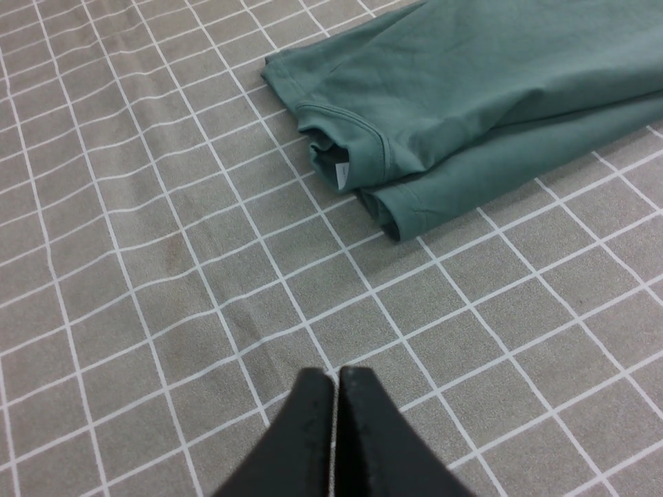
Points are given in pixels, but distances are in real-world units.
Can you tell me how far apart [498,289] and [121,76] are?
15.38 inches

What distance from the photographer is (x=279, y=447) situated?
8.5cm

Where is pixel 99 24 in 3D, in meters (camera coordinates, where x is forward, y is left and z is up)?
(0.630, 0.234, 0.225)

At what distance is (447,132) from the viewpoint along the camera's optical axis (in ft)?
1.404

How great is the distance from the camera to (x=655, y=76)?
44.8cm

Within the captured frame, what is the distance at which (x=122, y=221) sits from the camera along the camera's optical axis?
462mm

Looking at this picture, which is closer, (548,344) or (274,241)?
(548,344)

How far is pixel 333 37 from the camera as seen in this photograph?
0.555 metres

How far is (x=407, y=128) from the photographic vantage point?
0.449m

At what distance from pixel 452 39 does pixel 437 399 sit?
291 millimetres

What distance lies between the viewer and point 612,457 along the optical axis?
12.63 inches

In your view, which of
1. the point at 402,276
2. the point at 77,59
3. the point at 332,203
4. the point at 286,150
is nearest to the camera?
the point at 402,276

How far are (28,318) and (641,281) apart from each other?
395 millimetres

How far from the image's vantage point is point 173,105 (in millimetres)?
538

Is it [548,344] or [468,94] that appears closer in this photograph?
[548,344]

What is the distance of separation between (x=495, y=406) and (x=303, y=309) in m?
0.130

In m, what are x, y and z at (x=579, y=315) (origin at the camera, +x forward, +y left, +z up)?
(0.371, -0.146, -0.039)

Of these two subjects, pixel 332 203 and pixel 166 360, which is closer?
pixel 166 360

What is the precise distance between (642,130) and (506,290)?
172mm

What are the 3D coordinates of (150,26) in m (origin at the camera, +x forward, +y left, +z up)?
(0.615, 0.177, 0.218)

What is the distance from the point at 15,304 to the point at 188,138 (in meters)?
0.182

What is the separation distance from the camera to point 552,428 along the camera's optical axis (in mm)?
333

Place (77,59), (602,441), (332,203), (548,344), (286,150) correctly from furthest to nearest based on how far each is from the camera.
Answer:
(77,59), (286,150), (332,203), (548,344), (602,441)
